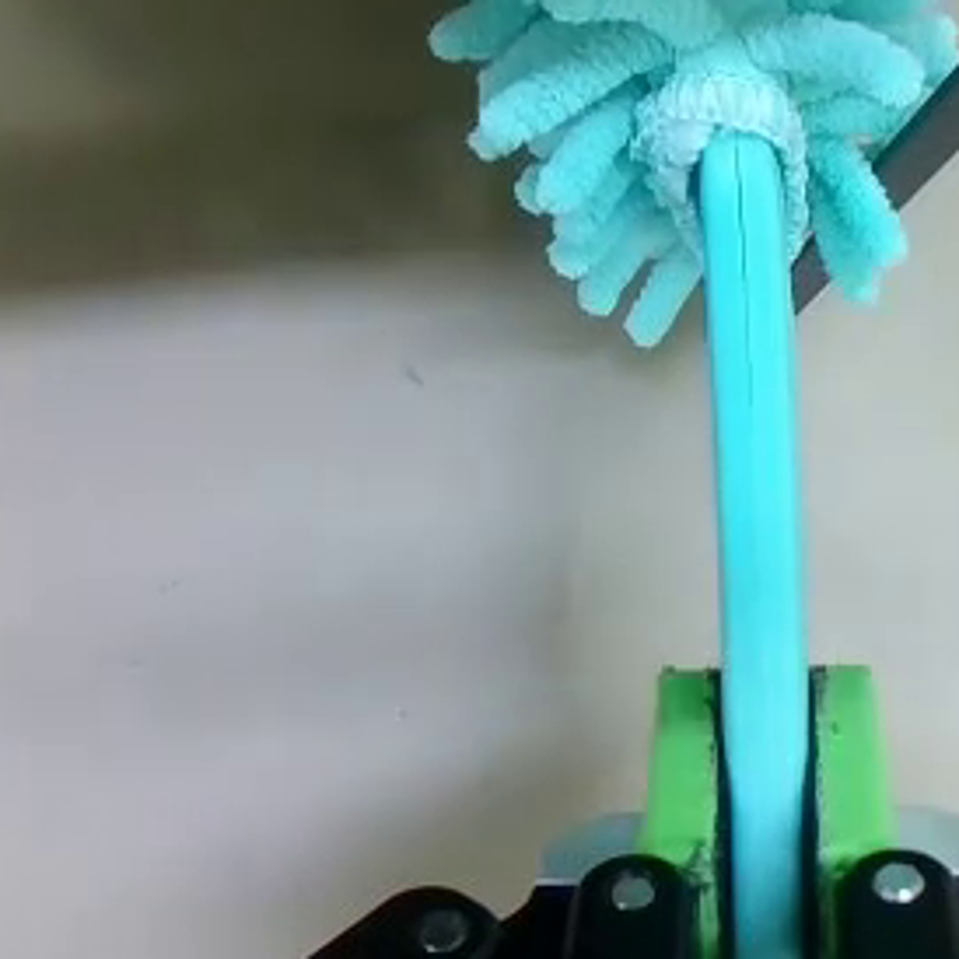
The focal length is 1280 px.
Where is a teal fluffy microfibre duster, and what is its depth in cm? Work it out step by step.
Pixel: (652, 19)
Endpoints: (481, 115), (908, 115)
Size in pixels = 908 - 481 = 427 px
True size: about 5.2 cm
Depth = focal length * true size / size in pixels = 1280 * 5.2 / 427 = 15.6 cm
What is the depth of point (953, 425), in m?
0.251
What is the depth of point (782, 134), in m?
0.140
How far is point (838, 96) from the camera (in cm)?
15.1
